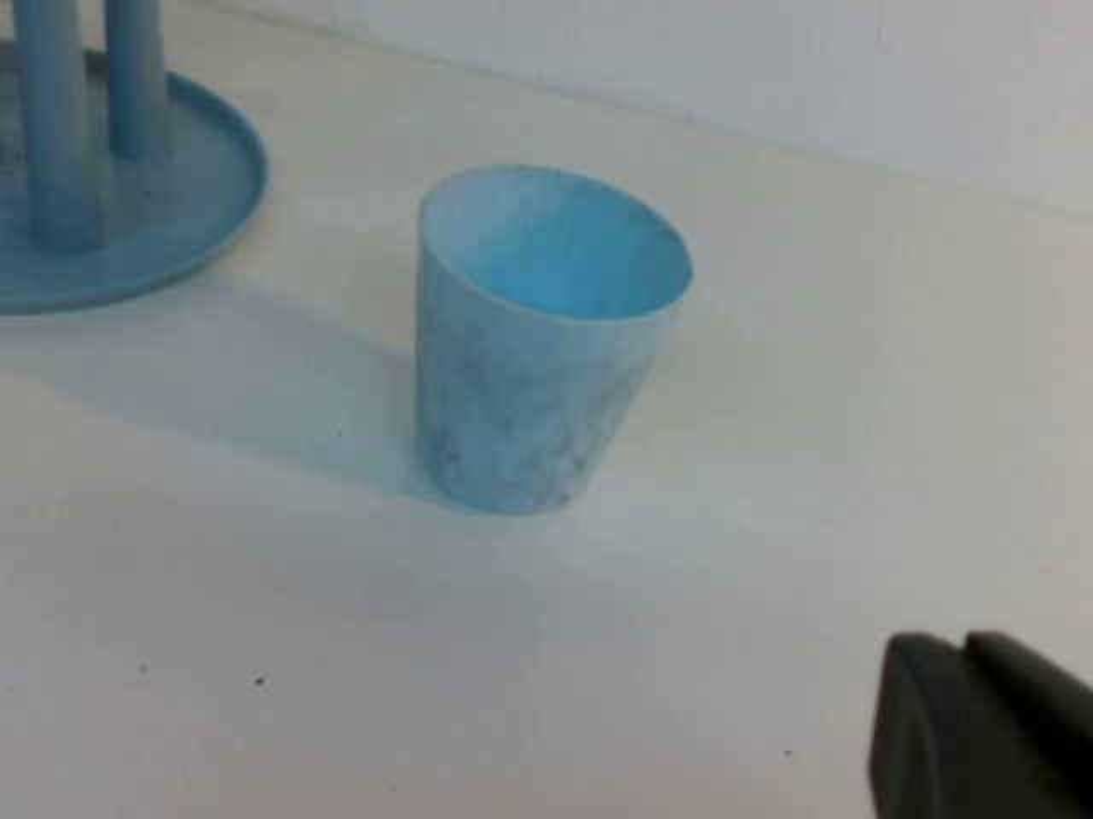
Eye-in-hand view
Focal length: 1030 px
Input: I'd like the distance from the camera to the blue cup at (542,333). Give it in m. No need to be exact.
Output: 0.26 m
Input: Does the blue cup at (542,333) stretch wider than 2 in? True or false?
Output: True
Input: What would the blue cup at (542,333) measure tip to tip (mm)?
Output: 103 mm
